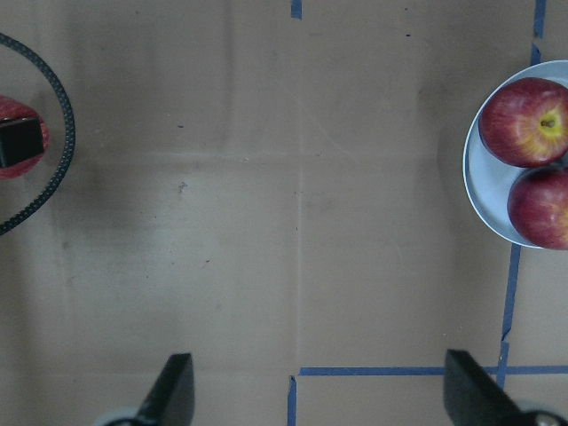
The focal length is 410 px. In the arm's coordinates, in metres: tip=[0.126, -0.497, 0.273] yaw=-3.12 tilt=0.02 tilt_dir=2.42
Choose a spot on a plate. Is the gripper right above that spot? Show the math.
Plate: at (490, 177)
Spot straight below the gripper: (295, 238)
Gap right in the picture ≈ 0.196 m
Gap up in the picture ≈ 0.060 m
Picture right, in the arm's axes = (cos(yaw), sin(yaw)) = (cos(-3.12), sin(-3.12)) = (-1.000, -0.022)
Picture up, in the arm's axes = (-sin(yaw), cos(yaw)) = (0.022, -1.000)
Move = gap right × picture right + gap up × picture up = 0.196 × (-1.000, -0.022) + 0.060 × (0.022, -1.000) = (-0.195, -0.064) m
Target = tip + move = (0.126, -0.497) + (-0.195, -0.064) = (-0.069, -0.561) m
Distance to move = √((-0.195)² + (-0.064)²) = 0.205 m
Lined up (within 0.02 m)? 0.205 ≥ 0.02, so no
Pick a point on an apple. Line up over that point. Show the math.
Apple: at (524, 120)
Spot straight below the gripper: (295, 238)
Gap right in the picture ≈ 0.190 m
Gap up in the picture ≈ 0.110 m
Picture right, in the arm's axes = (cos(yaw), sin(yaw)) = (cos(-3.12), sin(-3.12)) = (-1.000, -0.022)
Picture up, in the arm's axes = (-sin(yaw), cos(yaw)) = (0.022, -1.000)
Move = gap right × picture right + gap up × picture up = 0.190 × (-1.000, -0.022) + 0.110 × (0.022, -1.000) = (-0.188, -0.114) m
Target = tip + move = (0.126, -0.497) + (-0.188, -0.114) = (-0.062, -0.611) m
Distance to move = √((-0.188)² + (-0.114)²) = 0.220 m
Already lined up (within 0.02 m)? 0.220 ≥ 0.02, so no
